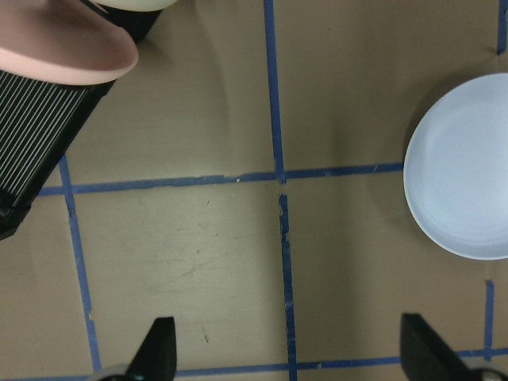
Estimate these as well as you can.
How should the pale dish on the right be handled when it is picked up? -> It should be gripped gently by its rim and kept level.
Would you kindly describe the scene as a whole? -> A tan surface is divided into sections by blue lines, and a pale round dish rests on the right side. At the upper left, a pink dish and part of another pale dish sit by a black ridged rack. Dark gripper fingers are visible along the bottom edge.
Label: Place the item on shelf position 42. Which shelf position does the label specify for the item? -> The label specifies shelf position 42.
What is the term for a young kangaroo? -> A joey
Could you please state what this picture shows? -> The picture shows a robot gripper's view of a tan surface marked with blue lines, with round dishes and a black ridged rack on it.
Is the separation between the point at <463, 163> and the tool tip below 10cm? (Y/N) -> N
